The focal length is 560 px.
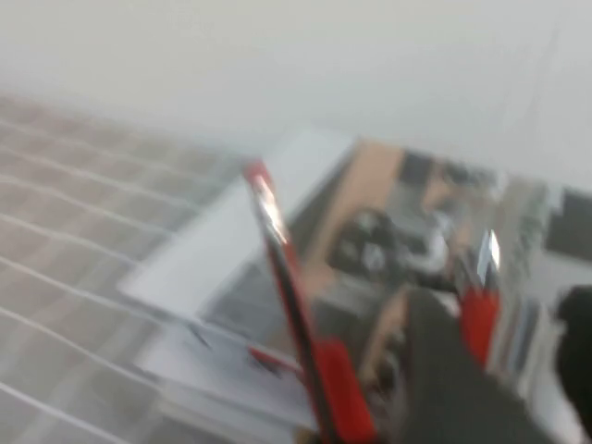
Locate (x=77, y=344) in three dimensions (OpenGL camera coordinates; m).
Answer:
(-0.131, -0.072, -0.349)

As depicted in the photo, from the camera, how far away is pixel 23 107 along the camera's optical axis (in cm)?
64.4

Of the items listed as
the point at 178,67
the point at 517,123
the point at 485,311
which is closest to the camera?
the point at 485,311

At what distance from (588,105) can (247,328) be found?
0.287m

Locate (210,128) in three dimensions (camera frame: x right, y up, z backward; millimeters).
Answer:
(-76, 98, -544)

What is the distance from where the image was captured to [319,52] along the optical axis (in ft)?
1.485

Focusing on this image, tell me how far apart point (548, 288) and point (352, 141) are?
0.202 meters

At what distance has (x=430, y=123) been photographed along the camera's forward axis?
446mm

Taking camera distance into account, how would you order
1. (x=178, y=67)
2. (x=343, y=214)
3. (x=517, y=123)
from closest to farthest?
(x=343, y=214)
(x=517, y=123)
(x=178, y=67)

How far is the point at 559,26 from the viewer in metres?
0.371

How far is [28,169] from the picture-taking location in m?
0.533

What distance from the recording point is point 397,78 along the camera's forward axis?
0.437 m

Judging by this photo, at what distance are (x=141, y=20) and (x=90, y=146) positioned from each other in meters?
0.143

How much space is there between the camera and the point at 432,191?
1.269 feet

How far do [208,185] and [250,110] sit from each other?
0.079 metres

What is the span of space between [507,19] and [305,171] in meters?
0.171

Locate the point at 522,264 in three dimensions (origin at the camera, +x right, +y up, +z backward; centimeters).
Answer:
(13.3, -2.1, -32.1)

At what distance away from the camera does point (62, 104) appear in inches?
24.19

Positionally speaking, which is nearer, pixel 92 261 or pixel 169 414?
pixel 169 414

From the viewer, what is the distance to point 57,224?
45.8 cm

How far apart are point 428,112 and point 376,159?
5.8 centimetres

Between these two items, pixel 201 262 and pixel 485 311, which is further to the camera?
pixel 201 262

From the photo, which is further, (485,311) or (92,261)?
(92,261)
